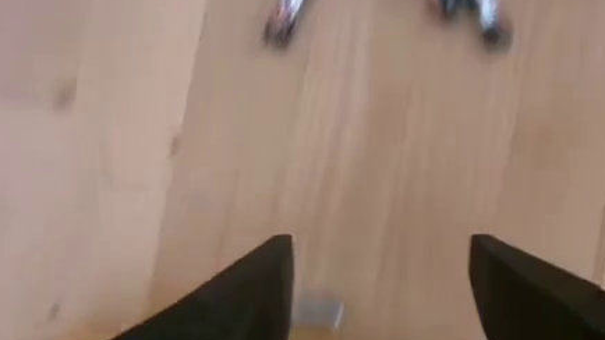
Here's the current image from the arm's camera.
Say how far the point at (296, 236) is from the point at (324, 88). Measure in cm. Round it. My estimate is 6 cm.
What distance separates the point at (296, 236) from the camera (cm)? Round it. I'd say 19 cm.
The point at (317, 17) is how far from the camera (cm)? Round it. It's roughly 20 cm from the lens.
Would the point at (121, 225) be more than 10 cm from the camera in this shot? yes
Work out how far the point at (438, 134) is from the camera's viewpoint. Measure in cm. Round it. The point at (438, 134) sits about 19 cm away.
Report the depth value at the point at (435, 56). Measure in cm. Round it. I'd say 19 cm.
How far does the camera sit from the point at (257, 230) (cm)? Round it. It's roughly 19 cm from the lens.
